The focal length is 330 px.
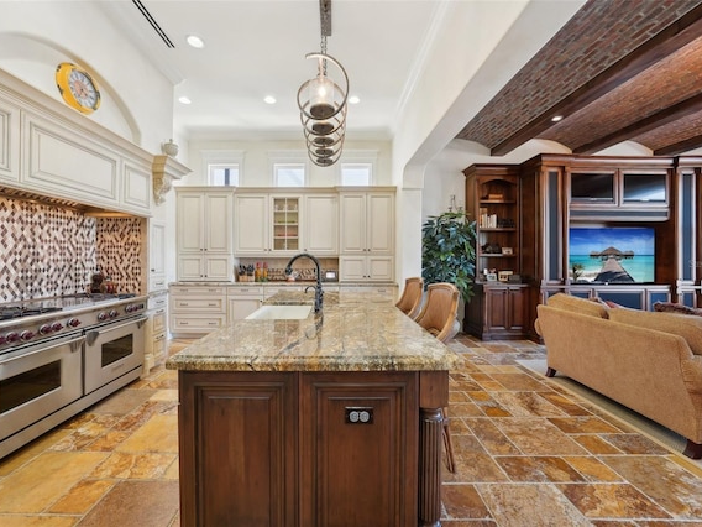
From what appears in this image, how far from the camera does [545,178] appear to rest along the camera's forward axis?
17.4 feet

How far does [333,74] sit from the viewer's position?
4.08m

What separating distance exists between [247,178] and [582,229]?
5.95 metres

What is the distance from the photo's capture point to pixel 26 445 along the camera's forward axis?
7.26 ft

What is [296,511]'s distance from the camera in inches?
50.2

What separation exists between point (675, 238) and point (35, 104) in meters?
8.17

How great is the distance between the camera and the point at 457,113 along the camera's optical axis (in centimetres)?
302

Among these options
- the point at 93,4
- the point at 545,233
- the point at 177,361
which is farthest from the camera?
the point at 545,233

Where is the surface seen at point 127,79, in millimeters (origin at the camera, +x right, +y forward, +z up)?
(-2311, 3316, 1897)

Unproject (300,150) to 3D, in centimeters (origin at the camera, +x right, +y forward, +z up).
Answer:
(-94, 606, 209)

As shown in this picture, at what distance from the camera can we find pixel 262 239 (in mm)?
5738

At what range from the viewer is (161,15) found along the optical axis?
119 inches

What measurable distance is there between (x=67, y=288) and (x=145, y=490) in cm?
239

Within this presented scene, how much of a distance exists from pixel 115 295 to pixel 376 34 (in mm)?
3744

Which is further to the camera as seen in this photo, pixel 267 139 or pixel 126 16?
pixel 267 139

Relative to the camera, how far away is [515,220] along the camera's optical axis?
5.83 m

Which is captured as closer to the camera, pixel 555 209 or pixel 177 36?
pixel 177 36

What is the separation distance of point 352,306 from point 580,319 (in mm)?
2318

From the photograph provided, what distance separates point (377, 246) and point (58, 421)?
4.46m

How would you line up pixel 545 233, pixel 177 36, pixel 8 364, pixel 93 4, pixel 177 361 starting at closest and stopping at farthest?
1. pixel 177 361
2. pixel 8 364
3. pixel 93 4
4. pixel 177 36
5. pixel 545 233

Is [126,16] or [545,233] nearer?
[126,16]

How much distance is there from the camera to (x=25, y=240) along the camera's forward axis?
2703 mm

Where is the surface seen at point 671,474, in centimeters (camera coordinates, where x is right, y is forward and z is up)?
(196, 211, -129)
